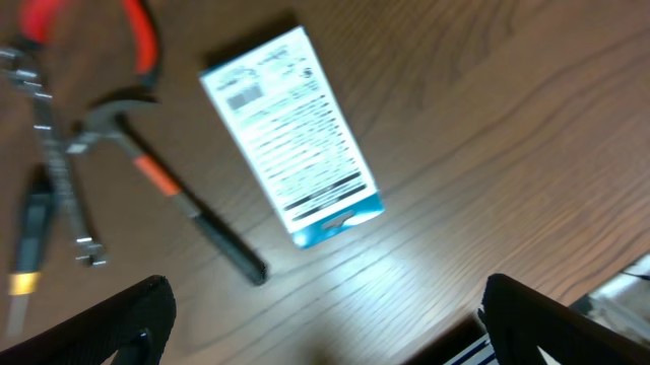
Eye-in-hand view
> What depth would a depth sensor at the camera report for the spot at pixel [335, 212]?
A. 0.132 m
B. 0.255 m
B.
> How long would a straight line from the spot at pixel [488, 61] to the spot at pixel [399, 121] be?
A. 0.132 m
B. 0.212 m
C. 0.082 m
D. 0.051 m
C.
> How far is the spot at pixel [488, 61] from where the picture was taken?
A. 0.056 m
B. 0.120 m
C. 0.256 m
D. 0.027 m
C.
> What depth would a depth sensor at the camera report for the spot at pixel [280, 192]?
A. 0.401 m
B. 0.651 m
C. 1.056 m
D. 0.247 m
D.
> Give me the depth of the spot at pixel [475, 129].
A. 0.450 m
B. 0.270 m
B.
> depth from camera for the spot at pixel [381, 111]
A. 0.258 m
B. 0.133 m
A.
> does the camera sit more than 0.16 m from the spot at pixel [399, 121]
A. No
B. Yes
B.
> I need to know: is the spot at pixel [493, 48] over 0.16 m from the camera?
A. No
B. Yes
B.
